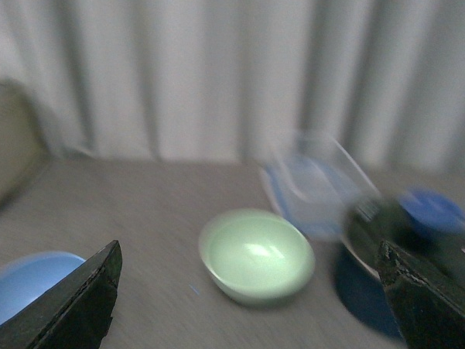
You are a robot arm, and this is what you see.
Question: What's the approach-axis offset to the blue bowl at x=1, y=296 from the fingertips?
A. 5.4cm
B. 3.2cm
C. 15.7cm
D. 9.2cm
Answer: C

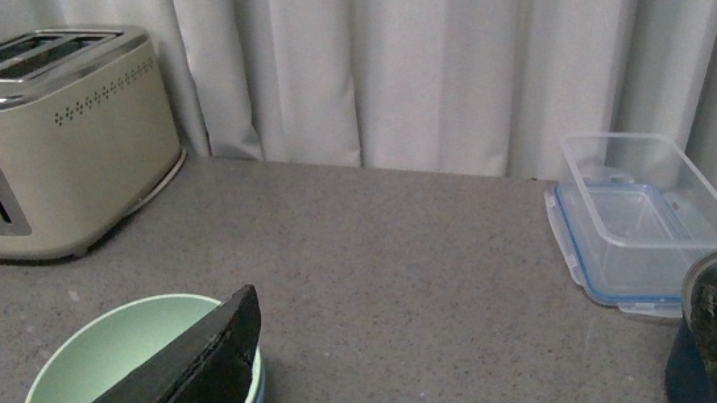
Question: What's the approach-axis offset to the green bowl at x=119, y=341 from the fingertips?
A. 18.1cm
B. 8.7cm
C. 37.6cm
D. 4.2cm
Answer: A

